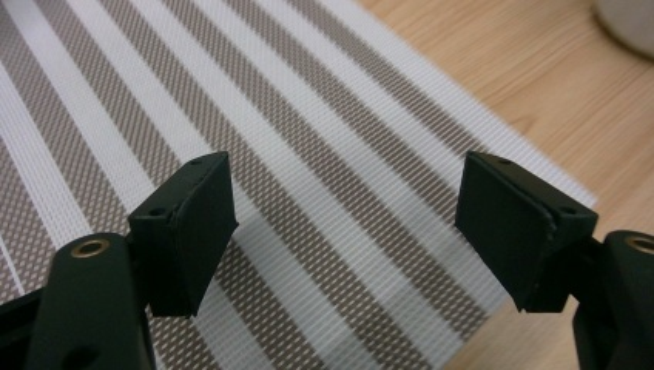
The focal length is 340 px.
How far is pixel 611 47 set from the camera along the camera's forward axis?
148 millimetres

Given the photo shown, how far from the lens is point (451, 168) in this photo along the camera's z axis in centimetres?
11.9

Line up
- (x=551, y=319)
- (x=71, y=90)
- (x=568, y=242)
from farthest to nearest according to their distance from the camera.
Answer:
(x=71, y=90), (x=551, y=319), (x=568, y=242)

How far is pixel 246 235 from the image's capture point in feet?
0.351

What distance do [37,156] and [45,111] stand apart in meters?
0.020

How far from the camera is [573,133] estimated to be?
12.8cm

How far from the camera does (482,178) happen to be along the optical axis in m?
0.089

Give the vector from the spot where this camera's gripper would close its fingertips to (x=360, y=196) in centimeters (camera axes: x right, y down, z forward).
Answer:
(0.6, 0.8, 0.6)

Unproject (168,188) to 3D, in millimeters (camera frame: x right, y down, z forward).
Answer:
(-37, 1, 77)

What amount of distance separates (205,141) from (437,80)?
0.094m

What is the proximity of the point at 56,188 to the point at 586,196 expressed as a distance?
0.600ft

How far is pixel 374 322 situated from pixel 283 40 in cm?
11.7

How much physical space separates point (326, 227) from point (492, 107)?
83 millimetres

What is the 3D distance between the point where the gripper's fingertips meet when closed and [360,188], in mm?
11

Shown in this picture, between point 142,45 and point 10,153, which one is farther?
point 142,45

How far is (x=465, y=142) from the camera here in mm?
124

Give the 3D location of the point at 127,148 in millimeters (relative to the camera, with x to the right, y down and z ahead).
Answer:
(-72, -13, 120)

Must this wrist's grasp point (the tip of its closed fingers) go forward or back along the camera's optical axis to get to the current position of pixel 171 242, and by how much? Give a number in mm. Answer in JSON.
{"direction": "back", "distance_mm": 40}

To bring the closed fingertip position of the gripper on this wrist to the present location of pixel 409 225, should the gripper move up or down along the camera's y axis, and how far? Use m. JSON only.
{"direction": "down", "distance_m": 0.018}

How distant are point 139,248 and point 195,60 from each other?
0.096m

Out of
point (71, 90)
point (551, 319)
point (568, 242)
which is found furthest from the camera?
point (71, 90)

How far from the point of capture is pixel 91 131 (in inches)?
4.82

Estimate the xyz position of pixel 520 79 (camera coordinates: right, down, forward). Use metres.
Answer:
(0.080, -0.044, 0.138)

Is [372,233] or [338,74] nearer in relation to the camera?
[372,233]

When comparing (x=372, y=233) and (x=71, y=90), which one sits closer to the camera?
(x=372, y=233)

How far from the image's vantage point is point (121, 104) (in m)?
0.128

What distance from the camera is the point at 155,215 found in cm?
6.9
